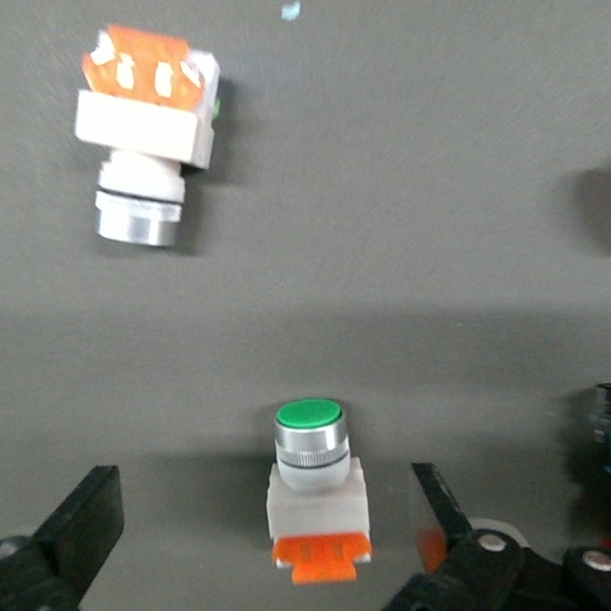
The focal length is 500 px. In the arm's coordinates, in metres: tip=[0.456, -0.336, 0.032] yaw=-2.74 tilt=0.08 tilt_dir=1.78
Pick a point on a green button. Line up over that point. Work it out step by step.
Green button: pixel (316, 489)
Spot straight below the gripper: (274, 446)
Error right in the picture ≈ 0.016 m
Error up in the picture ≈ -0.005 m
Picture right, in the arm's axes = (cos(yaw), sin(yaw)) = (cos(-2.74), sin(-2.74)) = (-0.920, -0.391)
Picture up, in the arm's axes = (-sin(yaw), cos(yaw)) = (0.391, -0.920)
Move = error right × picture right + error up × picture up = 0.016 × (-0.920, -0.391) + (-0.005) × (0.391, -0.920) = (-0.017, -0.002) m
Goal = tip + move = (0.456, -0.336) + (-0.017, -0.002) = (0.439, -0.338) m
Distance to move = √((-0.017)² + (-0.002)²) = 0.017 m
Lined up to begin with (within 0.02 m)? 0.017 < 0.02, so yes
